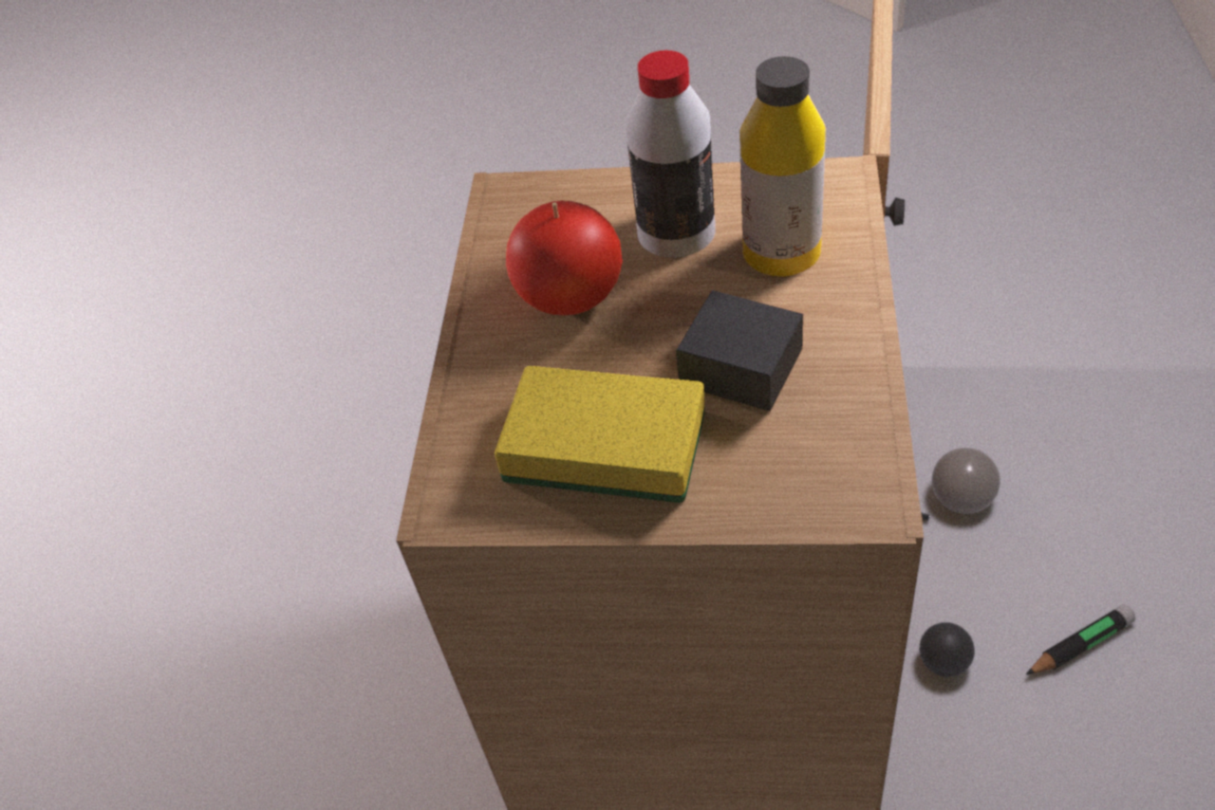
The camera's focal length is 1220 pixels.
Please compare the bottle at x=670, y=158 and the ball at x=965, y=480 and say which is nearer to the camera. Answer: The bottle.
The spot at x=933, y=631 — depth? Report lengths in mm. Answer: About 1109 mm.
Depth estimate for the block at x=740, y=349, please. Report lengths in mm. Answer: About 686 mm.
depth from camera for the spot at x=1125, y=604
Report lengths in mm. Answer: About 1137 mm.
